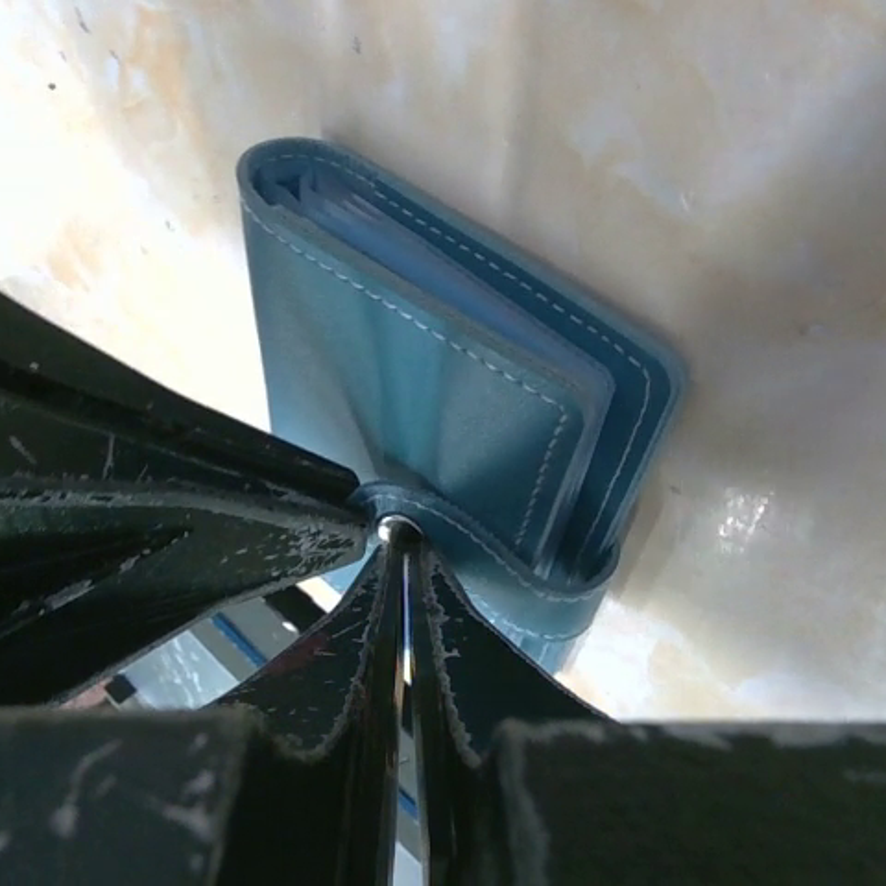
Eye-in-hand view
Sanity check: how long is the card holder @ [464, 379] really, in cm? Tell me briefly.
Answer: From one end to the other, the card holder @ [464, 379] is roughly 7.4 centimetres.
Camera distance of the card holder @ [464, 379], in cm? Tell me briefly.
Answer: The distance from the camera to the card holder @ [464, 379] is 11.4 centimetres.
